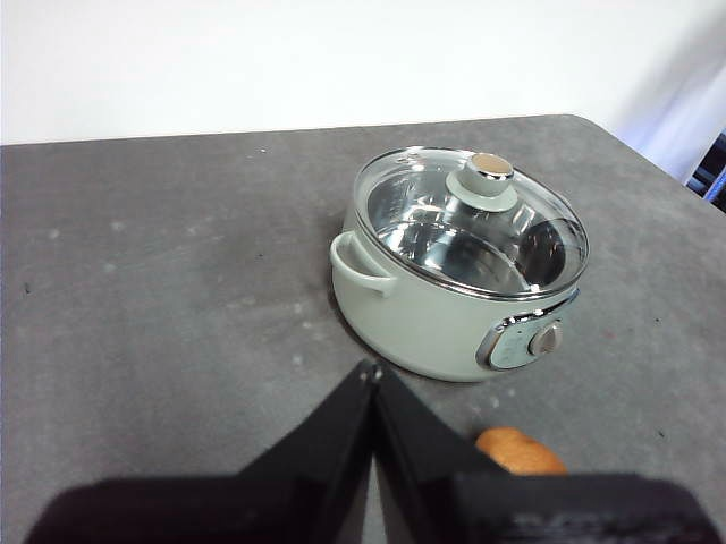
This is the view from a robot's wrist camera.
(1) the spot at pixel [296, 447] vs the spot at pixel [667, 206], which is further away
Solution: spot at pixel [667, 206]
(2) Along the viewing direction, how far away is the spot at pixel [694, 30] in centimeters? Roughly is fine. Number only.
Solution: 115
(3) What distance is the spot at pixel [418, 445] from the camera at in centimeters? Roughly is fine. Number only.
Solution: 9
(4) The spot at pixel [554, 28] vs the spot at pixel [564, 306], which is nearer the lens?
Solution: spot at pixel [564, 306]
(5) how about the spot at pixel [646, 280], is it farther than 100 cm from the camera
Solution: No
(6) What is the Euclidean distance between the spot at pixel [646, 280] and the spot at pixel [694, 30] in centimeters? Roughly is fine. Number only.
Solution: 78
